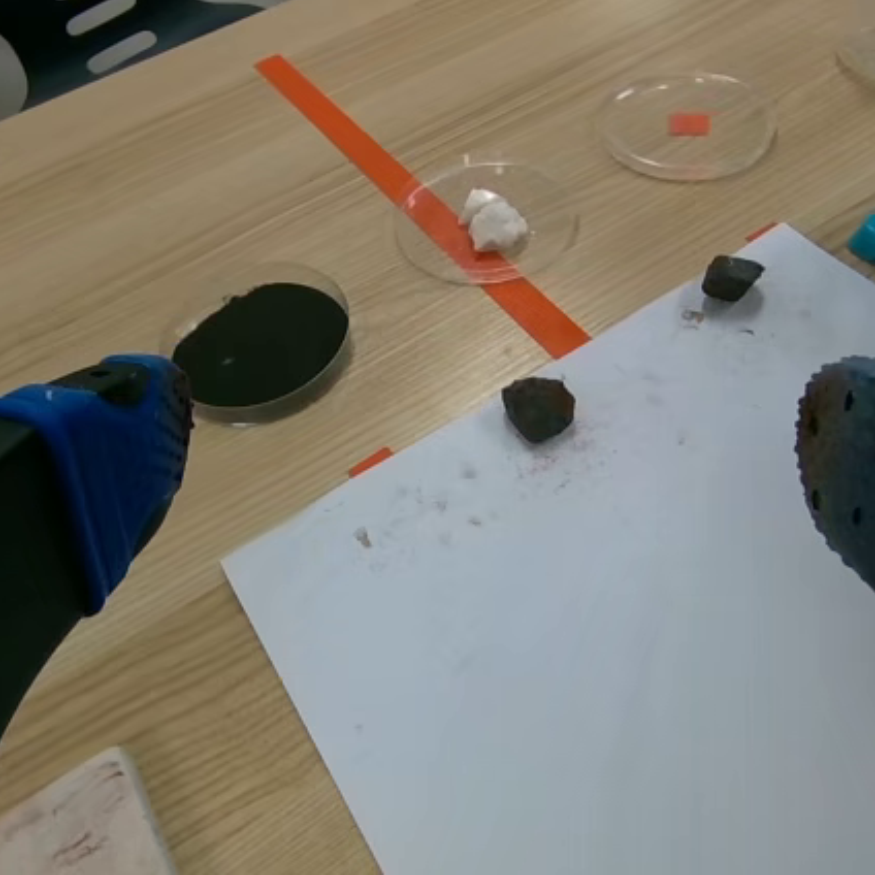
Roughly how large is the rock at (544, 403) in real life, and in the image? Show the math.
Real span ≈ 2.5 cm
Edges: (510, 421), (567, 392)
Span in pixels = sqrt((567 - 510)^2 + (421 - 392)^2) = 64 px
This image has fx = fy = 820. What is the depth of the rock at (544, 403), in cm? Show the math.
Depth = focal length * real span / span in pixels = 820 * 2.5 / 64 = 32.0 cm
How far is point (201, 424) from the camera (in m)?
0.353
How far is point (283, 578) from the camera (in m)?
0.303
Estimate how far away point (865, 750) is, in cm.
24.4
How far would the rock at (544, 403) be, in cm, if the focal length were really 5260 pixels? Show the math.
Depth = focal length * real span / span in pixels = 5260 * 2.5 / 64 = 205.5 cm
